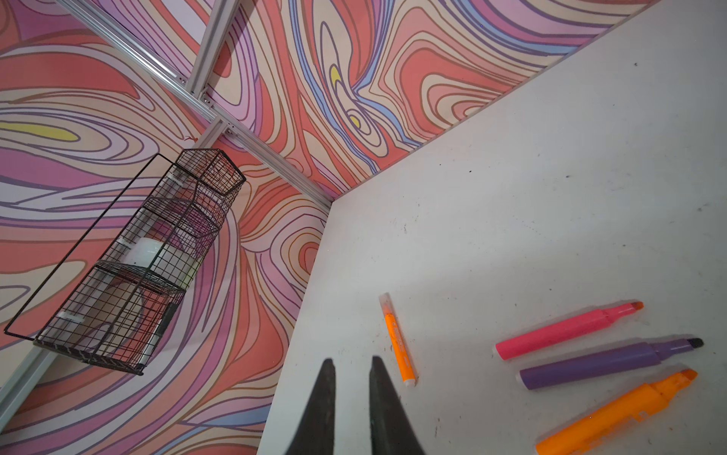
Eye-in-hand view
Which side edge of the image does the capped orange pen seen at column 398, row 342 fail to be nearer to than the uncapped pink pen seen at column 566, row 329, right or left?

right

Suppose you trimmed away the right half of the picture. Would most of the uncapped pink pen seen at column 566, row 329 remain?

no

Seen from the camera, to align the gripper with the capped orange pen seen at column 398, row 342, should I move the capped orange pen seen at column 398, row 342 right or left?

left

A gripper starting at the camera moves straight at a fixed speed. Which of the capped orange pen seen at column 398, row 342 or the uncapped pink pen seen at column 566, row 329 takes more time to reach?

the capped orange pen

